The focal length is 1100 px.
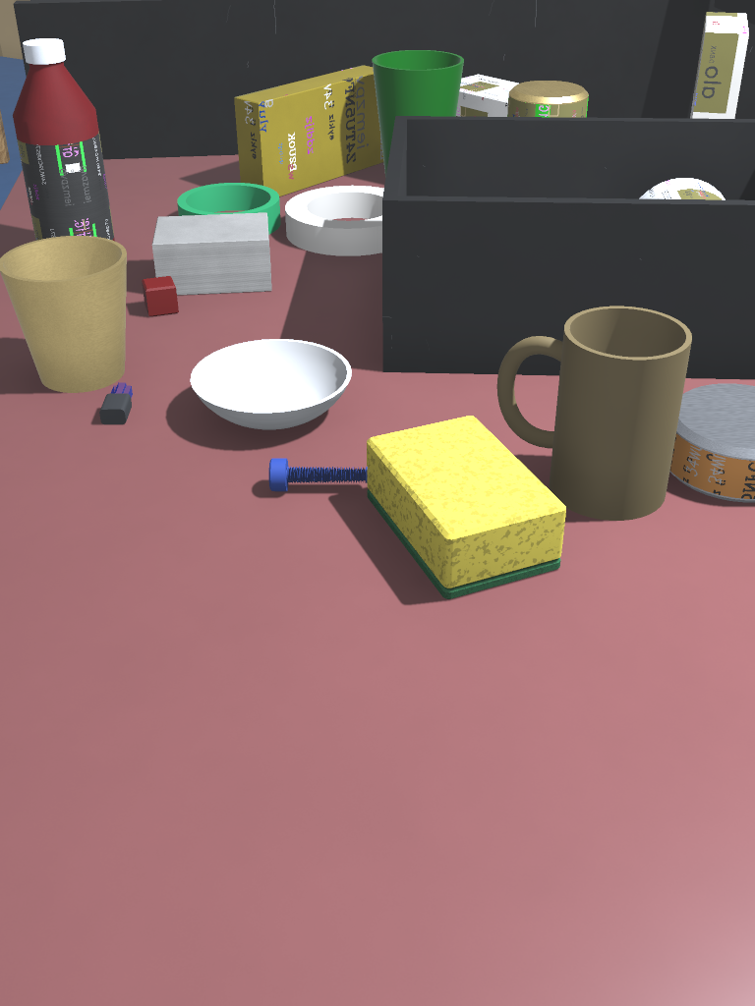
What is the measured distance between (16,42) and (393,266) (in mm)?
4619

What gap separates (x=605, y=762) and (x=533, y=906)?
0.079 m

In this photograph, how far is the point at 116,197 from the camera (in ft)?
3.483

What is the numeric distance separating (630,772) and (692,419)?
0.812 feet

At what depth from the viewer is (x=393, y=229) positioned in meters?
0.696

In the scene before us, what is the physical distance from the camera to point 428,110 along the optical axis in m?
1.026

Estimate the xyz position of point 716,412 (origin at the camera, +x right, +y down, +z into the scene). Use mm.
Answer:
(195, -52, 633)

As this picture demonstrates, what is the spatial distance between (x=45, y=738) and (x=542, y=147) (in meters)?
0.599

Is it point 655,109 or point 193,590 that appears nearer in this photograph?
point 193,590

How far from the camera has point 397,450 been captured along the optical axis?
0.591m

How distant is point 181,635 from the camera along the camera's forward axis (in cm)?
52.6

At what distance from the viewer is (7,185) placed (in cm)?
328.2

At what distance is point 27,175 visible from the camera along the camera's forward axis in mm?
876

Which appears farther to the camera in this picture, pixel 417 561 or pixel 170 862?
pixel 417 561

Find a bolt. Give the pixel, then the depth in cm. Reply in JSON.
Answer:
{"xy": [310, 475], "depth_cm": 62.3}

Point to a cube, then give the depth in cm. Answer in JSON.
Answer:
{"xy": [160, 296], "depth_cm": 82.3}

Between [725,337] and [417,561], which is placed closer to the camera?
[417,561]

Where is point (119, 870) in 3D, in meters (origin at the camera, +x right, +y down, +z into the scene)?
(-0.097, 0.139, 0.414)

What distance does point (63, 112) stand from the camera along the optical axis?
845 mm
